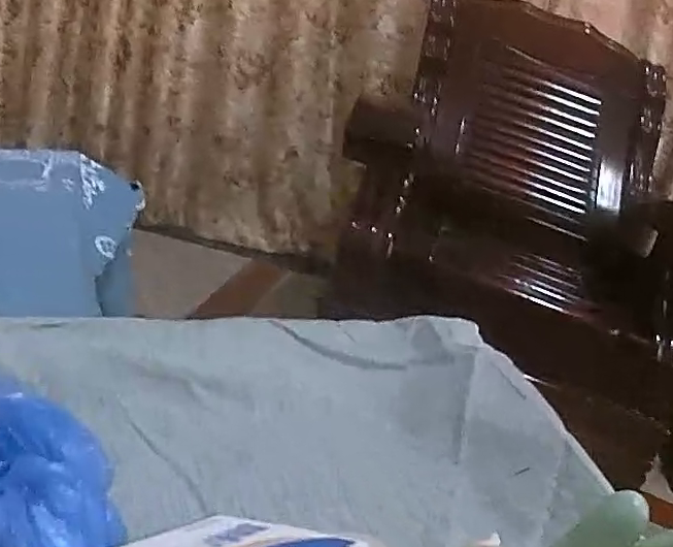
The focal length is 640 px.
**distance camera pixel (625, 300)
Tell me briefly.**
The z-distance from the camera to pixel (625, 300) is 1.41 meters.

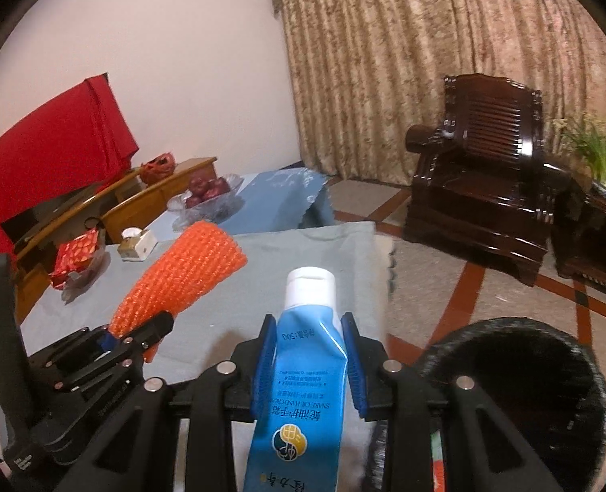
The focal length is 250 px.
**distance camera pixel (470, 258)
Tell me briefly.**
The z-distance from the camera to pixel (470, 258) is 1.10 meters.

